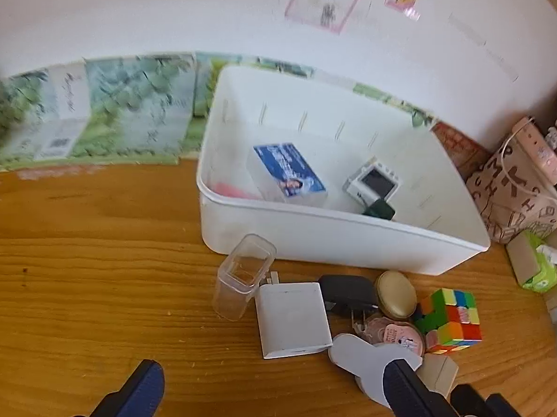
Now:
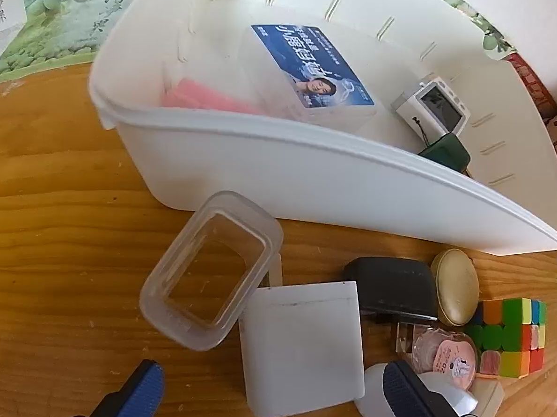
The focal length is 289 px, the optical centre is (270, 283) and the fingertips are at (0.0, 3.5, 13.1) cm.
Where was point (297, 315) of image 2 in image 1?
[286, 298]
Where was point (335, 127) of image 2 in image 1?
[304, 206]
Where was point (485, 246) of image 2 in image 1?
[416, 266]
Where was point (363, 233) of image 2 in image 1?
[327, 266]
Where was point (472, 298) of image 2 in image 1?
[410, 300]
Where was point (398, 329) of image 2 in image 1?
[353, 316]
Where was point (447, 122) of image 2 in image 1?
[380, 192]
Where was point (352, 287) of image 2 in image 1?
[317, 285]
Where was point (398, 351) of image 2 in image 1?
[356, 330]
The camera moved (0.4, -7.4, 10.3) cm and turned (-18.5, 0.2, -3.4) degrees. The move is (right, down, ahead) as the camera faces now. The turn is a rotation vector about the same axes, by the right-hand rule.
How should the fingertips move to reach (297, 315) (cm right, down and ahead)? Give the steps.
Same point in image 1: (286, 298)
Lens distortion: small
With the camera's turn undone = (286, 298) rotated by (18.5, -0.2, 3.4) degrees = (287, 204)
Parallax in y = 204 − 315 = -111 px
Pixels from centre = 204 − 283 = -79 px
Depth = (focal length × move down − pixels from centre × move ahead) / parallax = (289 × (-7.4) − (-79) × 10.3) / (-111) = (-2138.6 − (-813.7)) / (-111) = -1324.9 / (-111) = 11.9 cm
Right of the camera = (x − centre x) × depth / focal length = (297 − 270) × 11.9 / 289 = 1.1 cm
Down from the camera = (y − centre y) × depth / focal length = (315 − 283) × 11.9 / 289 = 1.3 cm
Offset = (right, down, depth) − fingertips = (1.1, 1.3, 11.9) − (0.0, 3.5, 13.1) = (1.1, -2.2, -1.2) cm
Would closing now pinch that exact spot? no
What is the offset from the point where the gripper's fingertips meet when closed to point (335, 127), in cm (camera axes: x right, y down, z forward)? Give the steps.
Same point in image 1: (304, 206)
Lens distortion: too large to triangulate
Depth by eye ≈ 14.5 cm
Right of the camera ≈ 3.7 cm
Down from the camera ≈ -8.9 cm
Offset = (right, down, depth) − fingertips = (3.7, -8.9, 14.5) − (0.0, 3.5, 13.1) = (3.7, -12.4, 1.4) cm
Would closing now pinch that exact spot? no
